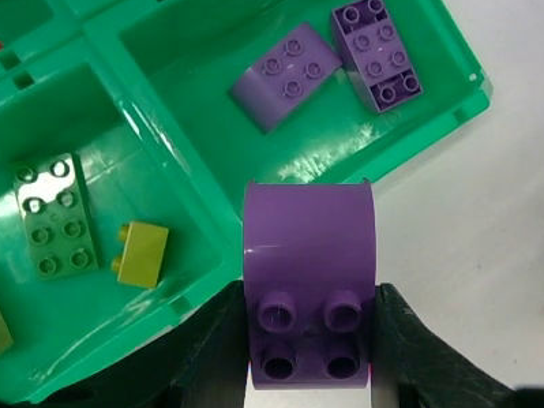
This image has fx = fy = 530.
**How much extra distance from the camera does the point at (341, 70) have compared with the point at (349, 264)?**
Close to 19.6 cm.

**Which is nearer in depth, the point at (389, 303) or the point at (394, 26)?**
It looks like the point at (389, 303) is nearer.

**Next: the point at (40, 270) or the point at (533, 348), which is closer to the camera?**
The point at (40, 270) is closer.

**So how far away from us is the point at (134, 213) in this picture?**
I'd estimate 30.4 cm.

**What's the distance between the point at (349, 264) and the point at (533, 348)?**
Close to 27.4 cm.

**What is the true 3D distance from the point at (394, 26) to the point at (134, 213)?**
About 18.4 cm, straight-line.

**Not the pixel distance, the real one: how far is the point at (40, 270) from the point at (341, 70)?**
I get 19.9 cm.

